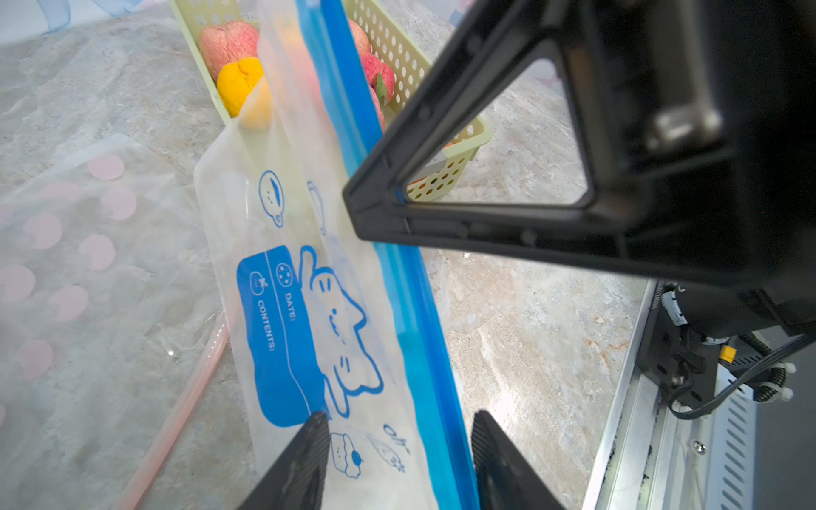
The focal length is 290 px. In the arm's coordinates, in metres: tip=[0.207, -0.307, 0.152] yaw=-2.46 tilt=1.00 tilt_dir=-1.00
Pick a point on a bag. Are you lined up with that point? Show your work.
Bag: pixel (309, 309)
Where the gripper would land if lowered vertically: (370, 429)
Gap right in the image ≈ -0.040 m
Gap up in the image ≈ 0.047 m
Image right, in the arm's axes = (cos(yaw), sin(yaw)) = (cos(-2.46), sin(-2.46)) = (-0.777, -0.630)
Image up, in the arm's axes = (-sin(yaw), cos(yaw)) = (0.630, -0.777)
Move = gap right × image right + gap up × image up = -0.040 × (-0.777, -0.630) + 0.047 × (0.630, -0.777) = (0.061, -0.011) m
Goal = tip + move = (0.207, -0.307) + (0.061, -0.011) = (0.268, -0.318) m
Distance to move = √(0.061² + (-0.011)²) = 0.062 m
Lined up (within 0.02 m)? 0.062 ≥ 0.02, so no
